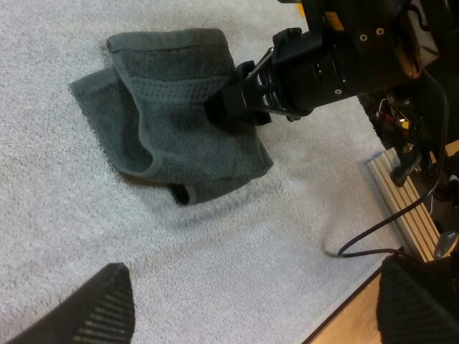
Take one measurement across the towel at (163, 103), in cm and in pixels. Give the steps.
True span ≈ 16.0 cm
Edges: (136, 32), (200, 201)
Span in pixels = √((200 - 136)² + (201 - 32)²) = 181 px
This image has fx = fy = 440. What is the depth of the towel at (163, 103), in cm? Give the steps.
Distance = focal length · true span / span in pixels = 440 · 16.0 / 181 = 38.9 cm
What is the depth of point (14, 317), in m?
0.29
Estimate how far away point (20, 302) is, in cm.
29.1
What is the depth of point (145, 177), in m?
0.37
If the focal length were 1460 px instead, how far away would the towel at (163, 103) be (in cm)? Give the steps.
Distance = focal length · true span / span in pixels = 1460 · 16.0 / 181 = 129.1 cm
